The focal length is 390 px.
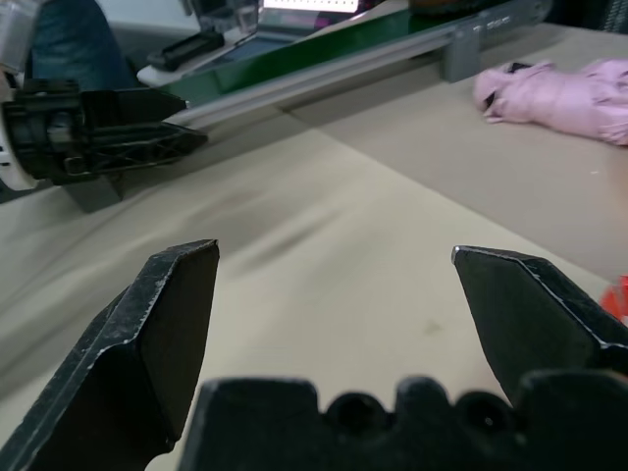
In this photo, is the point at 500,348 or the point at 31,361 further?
the point at 31,361

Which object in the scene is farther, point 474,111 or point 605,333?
point 474,111

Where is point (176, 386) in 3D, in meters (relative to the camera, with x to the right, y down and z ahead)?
(-0.024, 0.027, 0.069)

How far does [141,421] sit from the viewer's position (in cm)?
6.4

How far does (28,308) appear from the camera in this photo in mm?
339

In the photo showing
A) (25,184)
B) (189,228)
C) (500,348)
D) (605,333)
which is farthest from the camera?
(189,228)

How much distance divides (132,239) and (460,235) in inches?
11.92

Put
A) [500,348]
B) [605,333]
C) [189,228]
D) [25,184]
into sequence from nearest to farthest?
[605,333] → [500,348] → [25,184] → [189,228]

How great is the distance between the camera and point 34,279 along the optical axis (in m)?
0.365

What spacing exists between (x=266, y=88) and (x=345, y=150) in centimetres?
10.9

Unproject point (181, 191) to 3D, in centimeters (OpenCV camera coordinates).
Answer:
(-14.2, -4.7, 42.5)

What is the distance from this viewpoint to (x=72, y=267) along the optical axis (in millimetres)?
368

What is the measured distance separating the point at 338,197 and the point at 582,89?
0.789ft

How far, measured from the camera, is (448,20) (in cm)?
44.4

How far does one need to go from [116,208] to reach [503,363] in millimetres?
429

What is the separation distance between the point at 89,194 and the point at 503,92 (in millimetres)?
438

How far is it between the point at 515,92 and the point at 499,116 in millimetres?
30

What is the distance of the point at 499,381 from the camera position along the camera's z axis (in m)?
0.084

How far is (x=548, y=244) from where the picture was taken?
0.291 meters

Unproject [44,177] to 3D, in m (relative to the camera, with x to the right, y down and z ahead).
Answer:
(-0.194, -0.042, 0.280)

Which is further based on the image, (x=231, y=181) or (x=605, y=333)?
(x=231, y=181)

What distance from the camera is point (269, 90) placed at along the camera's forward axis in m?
0.377

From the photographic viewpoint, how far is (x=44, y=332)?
1.035 feet
